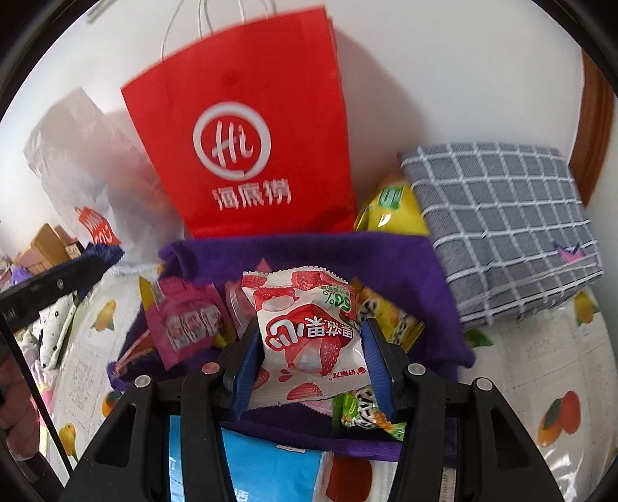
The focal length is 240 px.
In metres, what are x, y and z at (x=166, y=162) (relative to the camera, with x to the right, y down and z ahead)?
(-0.167, -0.114, 0.216)

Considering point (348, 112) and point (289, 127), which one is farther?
point (348, 112)

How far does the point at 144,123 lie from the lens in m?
0.176

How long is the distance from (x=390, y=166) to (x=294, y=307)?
28.3 cm

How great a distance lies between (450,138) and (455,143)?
2.3 cm

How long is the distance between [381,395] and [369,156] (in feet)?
1.006

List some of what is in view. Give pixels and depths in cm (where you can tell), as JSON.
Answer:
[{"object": "blue box", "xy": [270, 471]}, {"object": "purple cloth", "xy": [425, 278], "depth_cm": 21.1}, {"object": "yellow packet", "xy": [390, 209], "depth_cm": 25.9}, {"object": "grey checked fabric box", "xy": [502, 232], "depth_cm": 21.1}]

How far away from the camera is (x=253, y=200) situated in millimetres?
251

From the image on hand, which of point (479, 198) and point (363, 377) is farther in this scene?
point (479, 198)

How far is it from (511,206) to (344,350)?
28.9 centimetres

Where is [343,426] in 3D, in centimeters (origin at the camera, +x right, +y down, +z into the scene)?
(2.2, 11.7, 14.0)

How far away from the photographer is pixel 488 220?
219 mm

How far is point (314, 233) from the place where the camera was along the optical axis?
27.4 centimetres

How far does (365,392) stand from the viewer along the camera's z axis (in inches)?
5.20

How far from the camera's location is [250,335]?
9.5 centimetres

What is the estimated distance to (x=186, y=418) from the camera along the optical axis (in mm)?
49

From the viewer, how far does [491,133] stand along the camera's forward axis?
239 millimetres

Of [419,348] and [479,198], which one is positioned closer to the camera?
[419,348]
